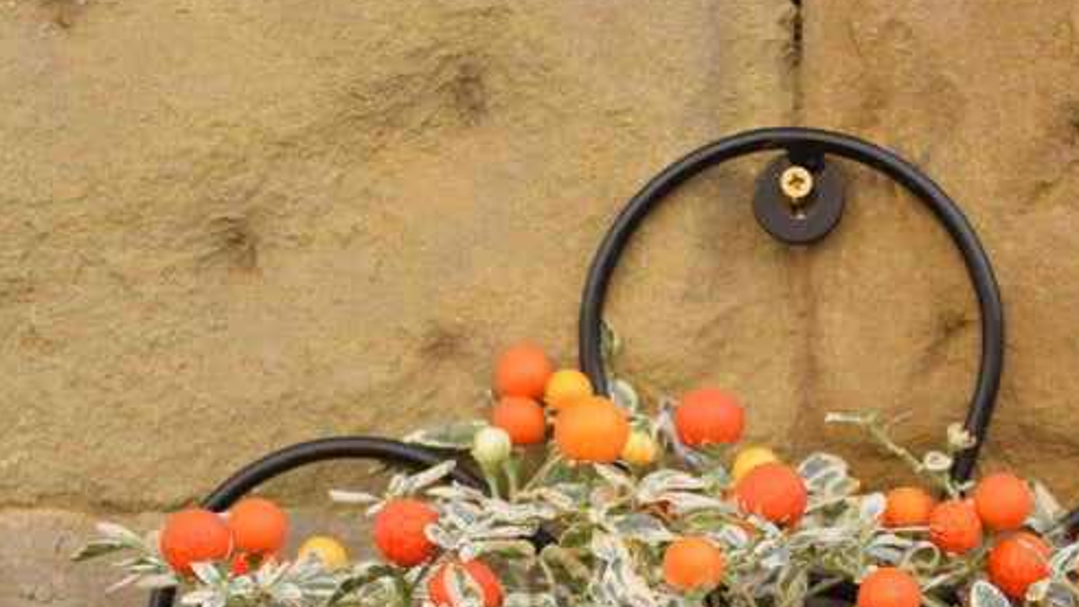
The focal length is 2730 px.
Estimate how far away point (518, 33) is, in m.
0.907
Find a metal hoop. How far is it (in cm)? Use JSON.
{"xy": [810, 156], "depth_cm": 90.5}
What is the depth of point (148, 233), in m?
0.908
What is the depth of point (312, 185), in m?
0.911
